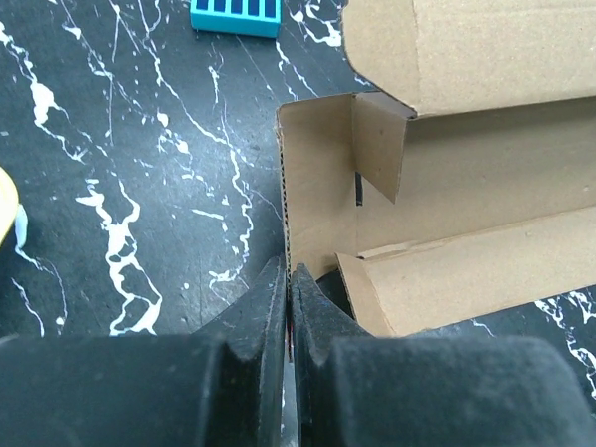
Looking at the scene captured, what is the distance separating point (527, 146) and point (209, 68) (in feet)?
0.665

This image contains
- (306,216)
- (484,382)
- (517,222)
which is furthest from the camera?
(517,222)

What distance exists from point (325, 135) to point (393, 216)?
0.074 metres

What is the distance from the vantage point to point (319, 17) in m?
0.278

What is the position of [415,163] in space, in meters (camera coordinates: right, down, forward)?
(0.067, -0.034, 0.222)

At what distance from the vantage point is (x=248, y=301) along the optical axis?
10.1cm

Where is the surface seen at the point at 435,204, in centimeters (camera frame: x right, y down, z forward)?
(8.1, -1.1, 23.1)

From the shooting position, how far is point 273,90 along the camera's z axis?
251mm

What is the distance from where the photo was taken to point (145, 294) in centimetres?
19.8

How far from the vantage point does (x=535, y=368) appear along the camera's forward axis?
3.2 cm

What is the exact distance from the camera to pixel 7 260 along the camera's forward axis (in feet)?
0.630

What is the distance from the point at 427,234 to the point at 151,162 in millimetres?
167

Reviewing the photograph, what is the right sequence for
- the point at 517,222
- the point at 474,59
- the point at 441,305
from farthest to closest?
the point at 517,222
the point at 441,305
the point at 474,59

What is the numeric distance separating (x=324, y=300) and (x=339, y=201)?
111mm

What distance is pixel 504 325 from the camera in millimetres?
226

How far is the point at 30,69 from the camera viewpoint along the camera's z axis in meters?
0.228

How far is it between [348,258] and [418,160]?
6.9cm

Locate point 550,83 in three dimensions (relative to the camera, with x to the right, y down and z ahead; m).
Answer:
(0.090, -0.050, 0.138)

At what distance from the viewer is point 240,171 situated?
9.03 inches

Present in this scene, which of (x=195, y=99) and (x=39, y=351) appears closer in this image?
(x=39, y=351)

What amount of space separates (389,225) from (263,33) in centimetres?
15.3

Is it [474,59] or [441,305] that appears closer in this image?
[474,59]

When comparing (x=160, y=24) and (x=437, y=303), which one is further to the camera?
(x=160, y=24)
